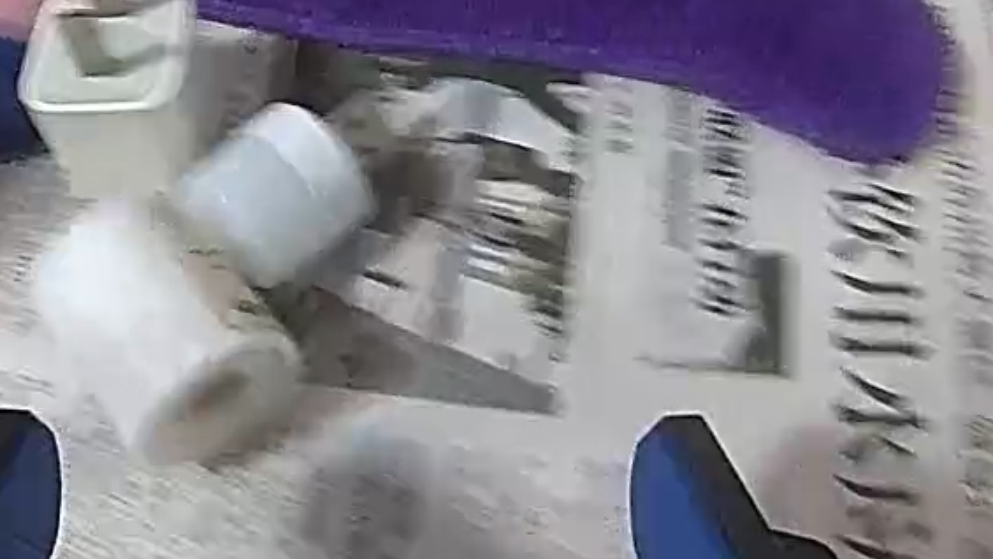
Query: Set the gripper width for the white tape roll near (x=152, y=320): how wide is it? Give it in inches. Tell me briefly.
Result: Close to 1.0 inches.
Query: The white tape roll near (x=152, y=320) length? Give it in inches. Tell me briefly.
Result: That's around 1.6 inches.
